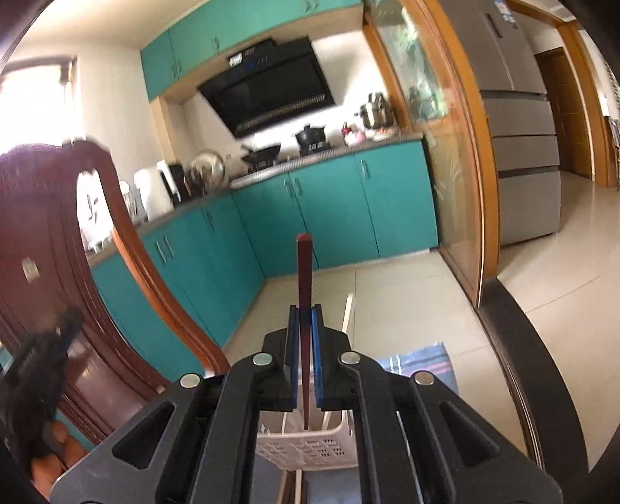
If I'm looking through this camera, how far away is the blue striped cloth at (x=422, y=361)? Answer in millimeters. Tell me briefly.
Around 348 mm.
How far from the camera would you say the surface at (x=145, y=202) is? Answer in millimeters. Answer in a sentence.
The depth is 982 mm.
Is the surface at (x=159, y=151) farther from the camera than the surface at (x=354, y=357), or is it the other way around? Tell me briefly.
the surface at (x=159, y=151)
